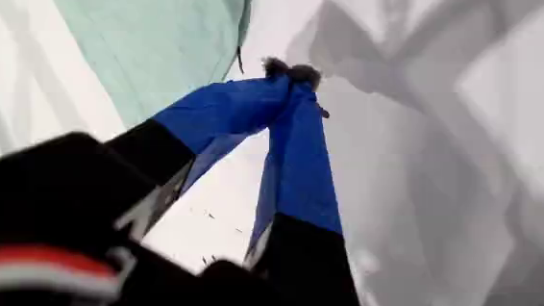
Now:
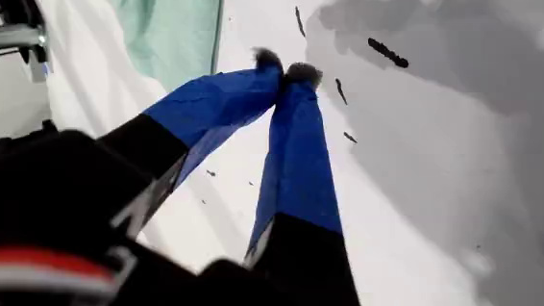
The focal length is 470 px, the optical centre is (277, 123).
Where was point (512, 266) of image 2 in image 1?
[394, 282]
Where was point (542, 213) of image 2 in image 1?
[419, 243]
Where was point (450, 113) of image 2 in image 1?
[360, 159]
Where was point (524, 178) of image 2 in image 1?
[409, 216]
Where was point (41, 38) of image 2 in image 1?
out of view
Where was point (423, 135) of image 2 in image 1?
[337, 173]
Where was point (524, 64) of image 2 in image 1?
[418, 133]
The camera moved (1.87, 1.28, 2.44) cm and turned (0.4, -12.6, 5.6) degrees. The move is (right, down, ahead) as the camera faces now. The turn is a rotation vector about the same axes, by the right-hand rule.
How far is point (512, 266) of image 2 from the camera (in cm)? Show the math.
Match in image 1: (394, 282)
Lens distortion: small
Corrected for the turn = (394, 282) rotated by (-0.4, 12.6, -5.6) degrees = (530, 281)
Disparity in x = 530 - 512 = 18 px
Pixels from centre = 530 - 277 = 253 px
Depth = (focal length * move right - pixels from centre * move ahead) / disparity = (470 * 1.87 - 253 * 2.44) / 18 = (878.9 - 617.32) / 18 = 261.58 / 18 = 14.5 cm
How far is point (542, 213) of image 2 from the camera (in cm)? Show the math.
Match in image 1: (419, 243)
Lens distortion: small
Corrected for the turn = (419, 243) rotated by (-0.4, 12.6, -5.6) degrees = (555, 238)
Disparity in y = 238 - 213 = 25 px
Pixels from centre = 238 - 123 = 115 px
Depth = (focal length * move down - pixels from centre * move ahead) / disparity = (470 * 1.28 - 115 * 2.44) / 25 = (601.6 - 280.6) / 25 = 321 / 25 = 12.8 cm
